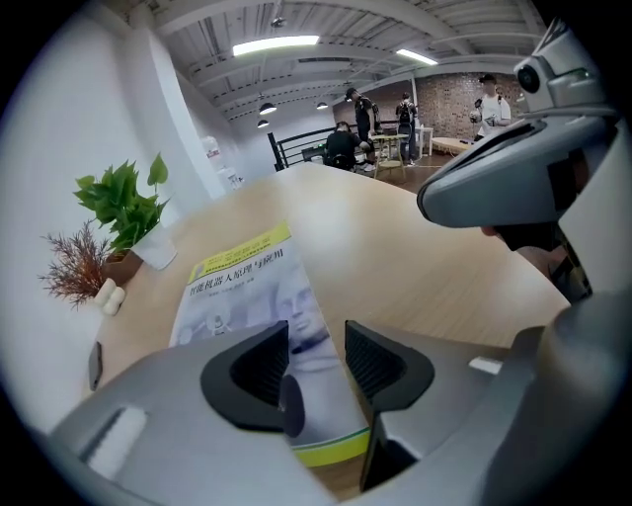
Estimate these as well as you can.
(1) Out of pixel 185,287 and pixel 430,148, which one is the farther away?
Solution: pixel 430,148
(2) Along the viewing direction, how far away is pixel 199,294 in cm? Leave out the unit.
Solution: 16.6
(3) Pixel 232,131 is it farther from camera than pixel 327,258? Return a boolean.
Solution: true
